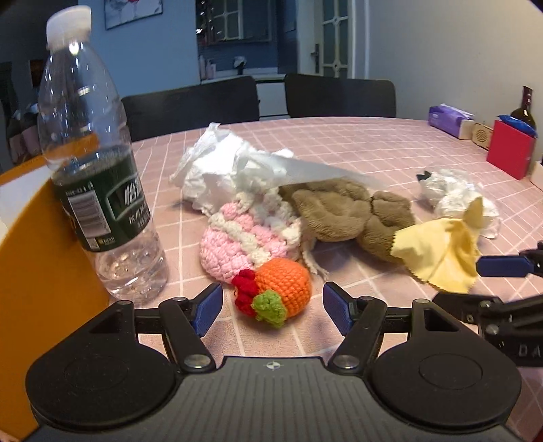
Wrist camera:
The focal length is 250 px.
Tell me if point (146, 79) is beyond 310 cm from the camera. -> no
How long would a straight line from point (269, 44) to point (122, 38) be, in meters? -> Looks like 1.374 m.
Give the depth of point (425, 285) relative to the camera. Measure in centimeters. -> I'd estimate 18.8 cm.
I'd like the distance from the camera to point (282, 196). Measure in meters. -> About 0.223 m.
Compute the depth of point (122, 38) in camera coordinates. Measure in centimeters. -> 114.4 cm or so.
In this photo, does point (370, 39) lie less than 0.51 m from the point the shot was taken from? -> no
